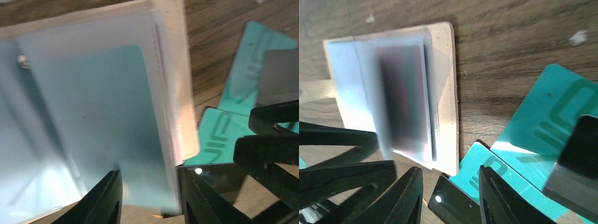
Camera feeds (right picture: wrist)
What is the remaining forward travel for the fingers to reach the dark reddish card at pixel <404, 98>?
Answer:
0.06 meters
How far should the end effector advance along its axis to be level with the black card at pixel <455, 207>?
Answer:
0.03 meters
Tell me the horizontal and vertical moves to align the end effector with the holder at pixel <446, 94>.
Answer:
left: 0.00 meters, then up: 0.03 meters
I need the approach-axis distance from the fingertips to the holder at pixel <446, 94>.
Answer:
0.04 meters
